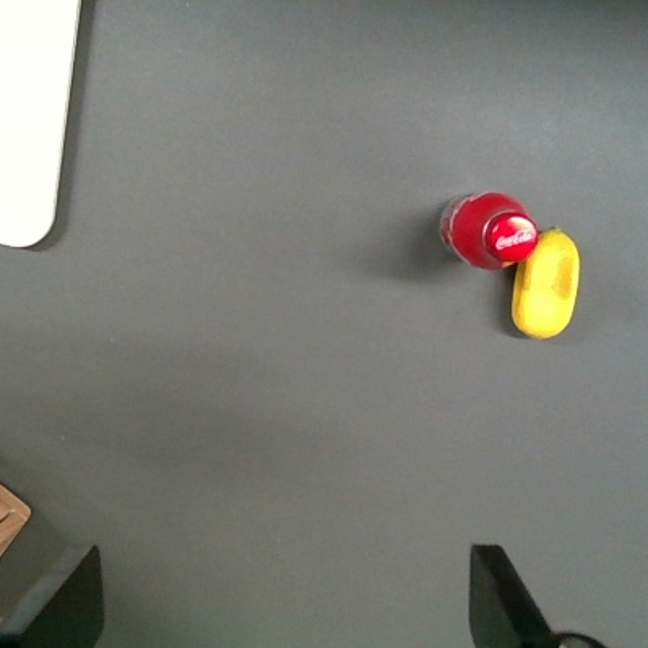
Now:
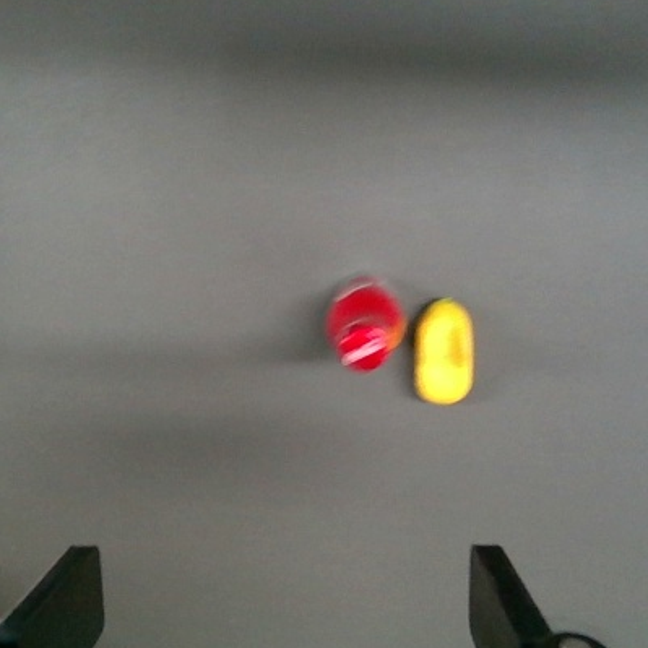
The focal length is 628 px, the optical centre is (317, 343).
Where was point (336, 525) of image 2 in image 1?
[403, 454]
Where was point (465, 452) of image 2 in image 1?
[546, 394]
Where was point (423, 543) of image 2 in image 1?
[488, 483]
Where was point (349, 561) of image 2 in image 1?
[410, 493]
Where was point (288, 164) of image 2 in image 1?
[414, 70]
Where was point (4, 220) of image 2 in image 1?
[108, 90]
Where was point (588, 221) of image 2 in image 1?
out of view
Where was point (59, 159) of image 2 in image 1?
[176, 34]
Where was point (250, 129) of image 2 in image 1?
[381, 27]
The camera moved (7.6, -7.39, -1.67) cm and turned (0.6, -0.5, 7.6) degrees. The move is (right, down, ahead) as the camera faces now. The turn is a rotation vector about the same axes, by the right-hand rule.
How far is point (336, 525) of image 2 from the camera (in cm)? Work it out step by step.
In image 1: (403, 454)
Lens distortion: small
With the camera's turn undone = (403, 454) rotated by (-0.6, 0.5, -7.6) degrees = (423, 448)
Disparity in x = 423 - 336 = 87 px
Pixels from centre = 423 - 317 = 106 px
Depth = (focal length * move right - pixels from centre * move ahead) / disparity = (628 * 7.6 - 106 * (-1.67)) / 87 = (4772.8 - (-177.02)) / 87 = 4949.82 / 87 = 56.9 cm
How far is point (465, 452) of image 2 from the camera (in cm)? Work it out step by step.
In image 1: (546, 394)
Lens distortion: small
With the camera's turn undone = (546, 394) rotated by (-0.6, 0.5, -7.6) degrees = (558, 370)
Disparity in x = 558 - 465 = 93 px
Pixels from centre = 558 - 317 = 241 px
Depth = (focal length * move right - pixels from centre * move ahead) / disparity = (628 * 7.6 - 241 * (-1.67)) / 93 = (4772.8 - (-402.47)) / 93 = 5175.27 / 93 = 55.6 cm
